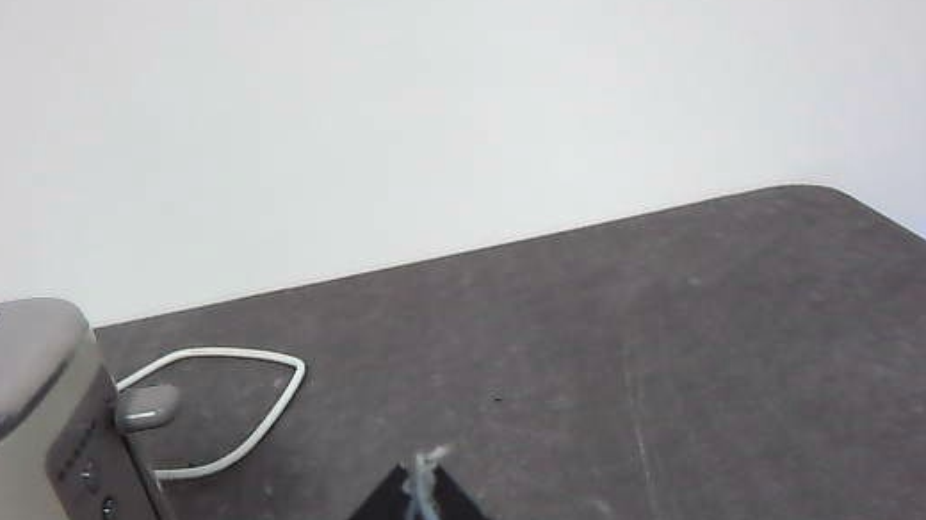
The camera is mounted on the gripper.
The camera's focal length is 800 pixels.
In the photo, the toaster is found to the left of the gripper.
To be level with the toaster, the gripper must still advance 147mm.
